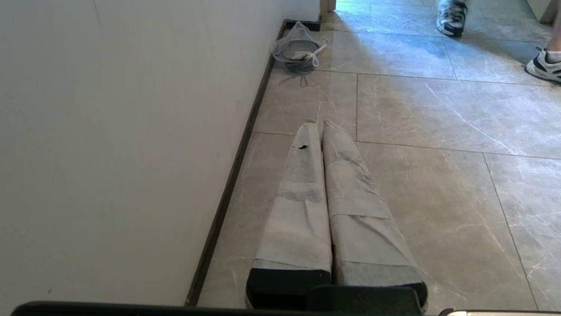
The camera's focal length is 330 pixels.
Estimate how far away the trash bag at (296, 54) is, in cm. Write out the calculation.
Actual size ≈ 17.3 cm
Opposite edges: (287, 68), (310, 34)
Size in the image = √((310 − 287)² + (68 − 34)²) = 41 px
Distance = focal length × actual size / size in the image = 330 × 17.3 / 41 = 139.2 cm
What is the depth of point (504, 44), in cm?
154.2
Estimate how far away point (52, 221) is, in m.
0.349
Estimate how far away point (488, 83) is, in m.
1.322
